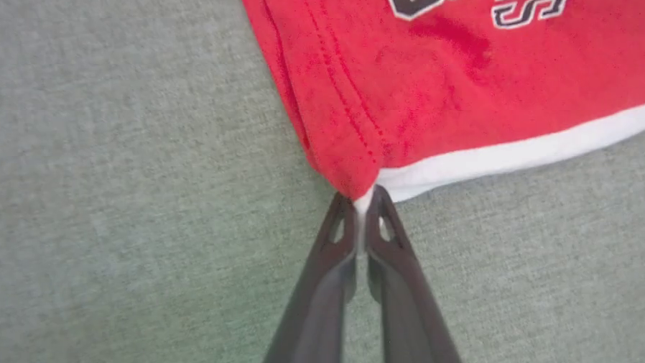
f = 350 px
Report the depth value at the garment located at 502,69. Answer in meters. I'd estimate 0.116 m.
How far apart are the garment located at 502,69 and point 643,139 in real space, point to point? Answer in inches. About 2.6 in, straight-line.
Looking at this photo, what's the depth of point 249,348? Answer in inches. That's 4.7 in.
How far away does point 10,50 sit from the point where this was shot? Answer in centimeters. 11.9 cm from the camera.
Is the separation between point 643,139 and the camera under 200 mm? Yep.
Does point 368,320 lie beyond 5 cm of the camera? Yep.
